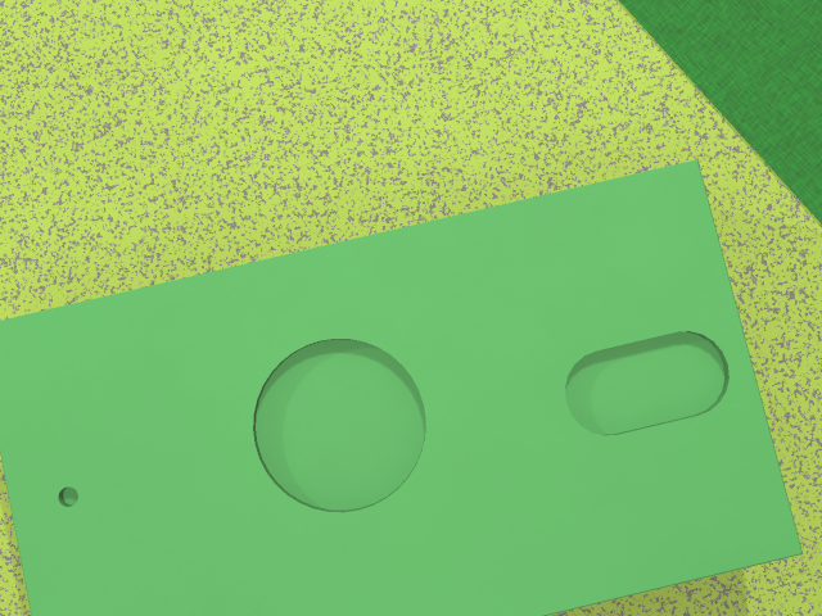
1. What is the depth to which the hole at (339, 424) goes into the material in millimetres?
4 mm
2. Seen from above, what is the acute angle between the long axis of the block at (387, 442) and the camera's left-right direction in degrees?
13 degrees
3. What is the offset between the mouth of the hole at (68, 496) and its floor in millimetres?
3 mm
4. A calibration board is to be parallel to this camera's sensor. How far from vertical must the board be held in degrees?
85 degrees
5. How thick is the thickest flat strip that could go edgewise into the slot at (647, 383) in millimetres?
25 mm
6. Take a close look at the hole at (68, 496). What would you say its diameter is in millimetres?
6 mm
